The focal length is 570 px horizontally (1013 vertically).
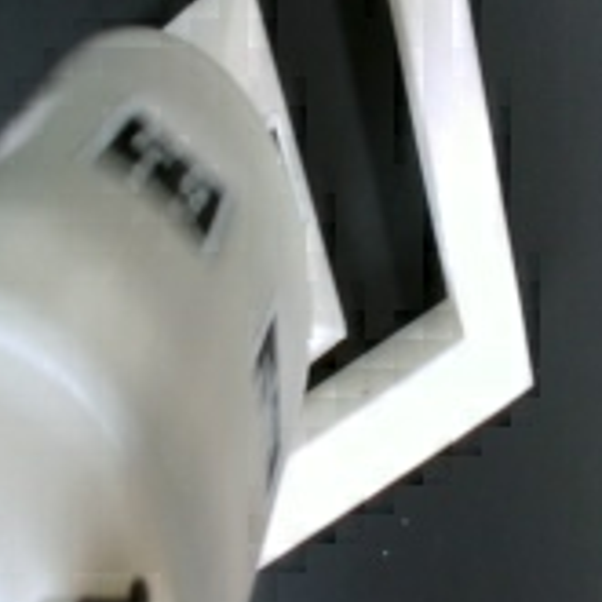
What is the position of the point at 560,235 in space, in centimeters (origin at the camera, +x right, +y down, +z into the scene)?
(10.4, -1.5, 22.5)

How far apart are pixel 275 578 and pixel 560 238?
5.65 inches

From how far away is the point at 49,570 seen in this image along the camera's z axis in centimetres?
9.7

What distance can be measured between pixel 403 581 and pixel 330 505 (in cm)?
5.9

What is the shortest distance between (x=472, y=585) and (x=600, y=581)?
5.7 cm

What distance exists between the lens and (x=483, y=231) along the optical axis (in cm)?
19.6

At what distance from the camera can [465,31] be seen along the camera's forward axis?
7.29 inches

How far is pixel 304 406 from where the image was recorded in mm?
225

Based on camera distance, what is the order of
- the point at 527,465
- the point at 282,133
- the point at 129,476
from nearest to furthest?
the point at 129,476, the point at 282,133, the point at 527,465

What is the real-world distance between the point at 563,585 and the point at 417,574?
66mm

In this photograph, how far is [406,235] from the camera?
226 millimetres

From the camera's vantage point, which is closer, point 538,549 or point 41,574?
point 41,574

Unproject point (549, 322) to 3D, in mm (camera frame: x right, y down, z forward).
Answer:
(102, 5, 231)

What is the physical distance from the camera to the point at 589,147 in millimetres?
220

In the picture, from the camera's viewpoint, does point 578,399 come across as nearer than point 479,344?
No

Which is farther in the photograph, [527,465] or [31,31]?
[527,465]

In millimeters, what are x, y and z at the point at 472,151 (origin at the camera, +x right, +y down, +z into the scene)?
(58, -28, 192)

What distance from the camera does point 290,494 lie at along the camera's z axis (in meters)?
0.210

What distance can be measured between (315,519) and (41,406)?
134 millimetres

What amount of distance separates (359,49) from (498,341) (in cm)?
7.9

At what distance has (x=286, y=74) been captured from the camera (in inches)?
8.60

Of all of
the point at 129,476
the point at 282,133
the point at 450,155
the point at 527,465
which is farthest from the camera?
the point at 527,465

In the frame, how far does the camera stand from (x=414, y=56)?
0.614ft
